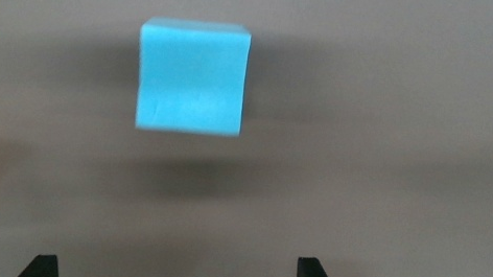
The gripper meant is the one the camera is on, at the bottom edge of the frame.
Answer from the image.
1. Along the tool's pointing axis, how far past the tip is the block at pixel (x=193, y=76)? Report lengths in centimeters.
7.2 centimetres
2. What's the left-right separation from the fingertips to the block at pixel (x=193, y=76)? Report lengths in centimeters.
Right by 0.4 centimetres
3. you need to point at the block at pixel (x=193, y=76) - up or down in your camera picture?
Up
